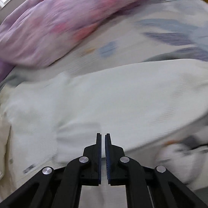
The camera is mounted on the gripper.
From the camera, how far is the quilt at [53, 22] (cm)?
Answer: The quilt at [53, 22] sits 32.0 cm from the camera.
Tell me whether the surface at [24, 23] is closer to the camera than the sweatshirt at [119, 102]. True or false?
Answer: false
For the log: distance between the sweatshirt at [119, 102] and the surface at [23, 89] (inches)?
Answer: The straight-line distance between the sweatshirt at [119, 102] and the surface at [23, 89] is 14.0 in.
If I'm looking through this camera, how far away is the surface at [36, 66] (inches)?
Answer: The estimated depth of the surface at [36, 66] from the camera is 15.5 in.
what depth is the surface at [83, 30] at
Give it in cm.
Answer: Along the camera's viewing axis, the surface at [83, 30] is 35.0 cm out.
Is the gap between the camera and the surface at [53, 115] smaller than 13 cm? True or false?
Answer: false
